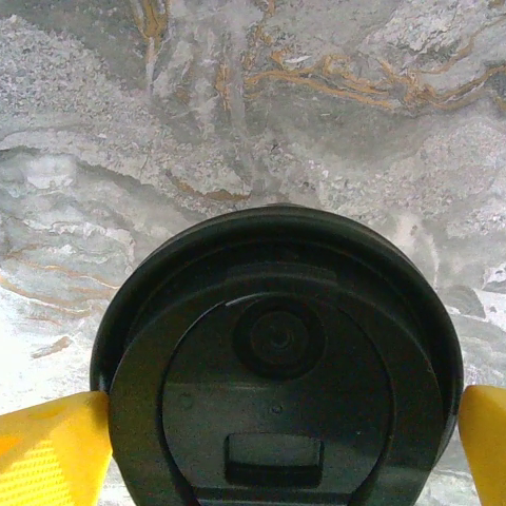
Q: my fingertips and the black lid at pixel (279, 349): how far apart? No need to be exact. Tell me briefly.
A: Close to 2 cm.
